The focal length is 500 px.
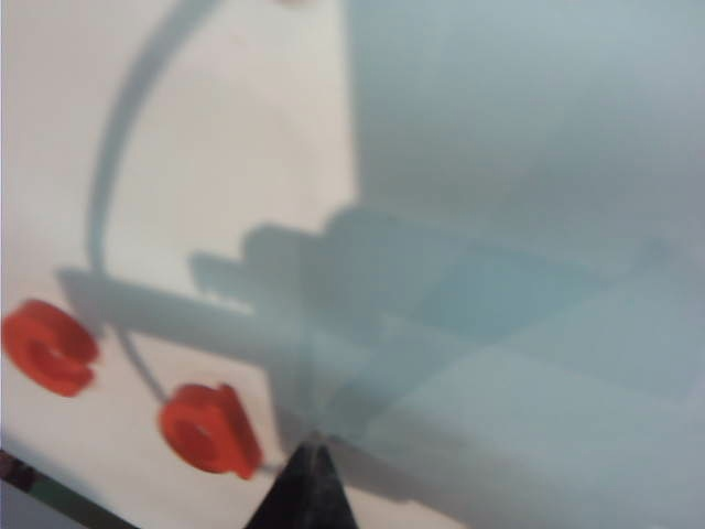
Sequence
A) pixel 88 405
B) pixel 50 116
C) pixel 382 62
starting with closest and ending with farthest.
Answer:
pixel 382 62 → pixel 50 116 → pixel 88 405

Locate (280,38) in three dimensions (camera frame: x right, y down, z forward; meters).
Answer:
(-0.010, -0.028, 0.062)

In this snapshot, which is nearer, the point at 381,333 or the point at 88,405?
the point at 381,333

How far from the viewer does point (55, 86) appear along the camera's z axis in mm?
77

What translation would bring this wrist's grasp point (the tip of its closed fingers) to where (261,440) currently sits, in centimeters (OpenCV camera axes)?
(-1.3, 0.2, 1.5)

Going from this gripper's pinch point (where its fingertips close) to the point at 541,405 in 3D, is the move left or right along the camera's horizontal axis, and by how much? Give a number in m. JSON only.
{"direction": "right", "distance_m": 0.038}

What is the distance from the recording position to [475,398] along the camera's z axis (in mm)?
84

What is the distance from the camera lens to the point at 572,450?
0.273 ft

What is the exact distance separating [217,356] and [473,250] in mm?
57

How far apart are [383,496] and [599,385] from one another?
5.5cm

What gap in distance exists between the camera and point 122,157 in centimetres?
8.0

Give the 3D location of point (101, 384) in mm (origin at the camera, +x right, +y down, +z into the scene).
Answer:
(-61, 29, 120)

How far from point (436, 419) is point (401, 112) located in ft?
0.18

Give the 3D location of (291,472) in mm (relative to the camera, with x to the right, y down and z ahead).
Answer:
(-12, 36, 86)

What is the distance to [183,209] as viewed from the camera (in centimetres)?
8.2

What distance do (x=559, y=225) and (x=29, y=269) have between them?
0.336 feet

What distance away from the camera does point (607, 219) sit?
2.43 inches

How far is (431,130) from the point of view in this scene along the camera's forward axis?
0.06m

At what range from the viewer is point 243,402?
0.10 m

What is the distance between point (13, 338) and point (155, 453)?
4.4 cm

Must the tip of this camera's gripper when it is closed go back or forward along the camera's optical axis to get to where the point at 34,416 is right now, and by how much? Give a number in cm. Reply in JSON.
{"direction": "forward", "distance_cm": 4.5}

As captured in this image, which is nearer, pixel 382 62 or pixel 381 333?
pixel 382 62

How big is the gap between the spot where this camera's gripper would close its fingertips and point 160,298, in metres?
0.04

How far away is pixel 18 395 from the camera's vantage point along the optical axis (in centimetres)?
13.8

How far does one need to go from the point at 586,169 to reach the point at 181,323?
0.08 meters

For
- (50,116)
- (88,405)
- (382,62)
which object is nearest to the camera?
(382,62)

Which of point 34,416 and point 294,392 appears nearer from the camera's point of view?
point 294,392
